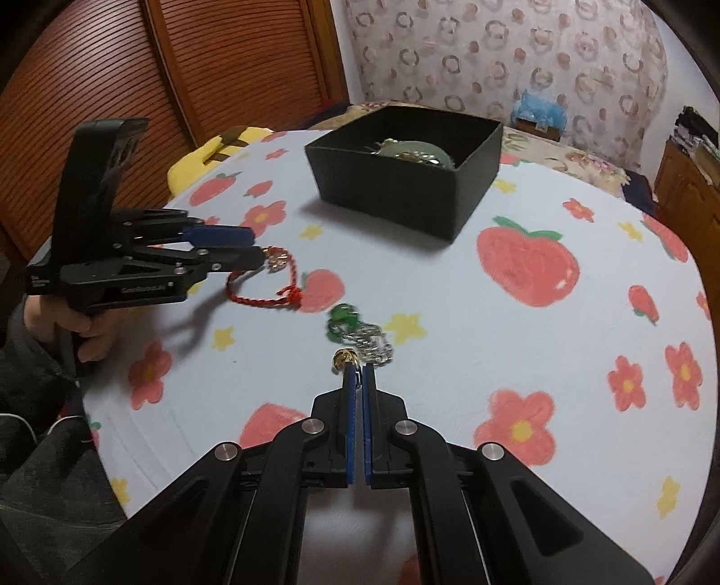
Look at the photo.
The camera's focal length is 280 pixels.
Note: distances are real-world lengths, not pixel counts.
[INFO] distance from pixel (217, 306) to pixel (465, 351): 16.9 centimetres
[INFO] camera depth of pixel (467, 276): 16.3 centimetres
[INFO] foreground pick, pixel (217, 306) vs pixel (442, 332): pixel (442, 332)
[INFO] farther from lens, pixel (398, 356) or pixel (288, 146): pixel (288, 146)
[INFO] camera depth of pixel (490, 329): 13.9 centimetres
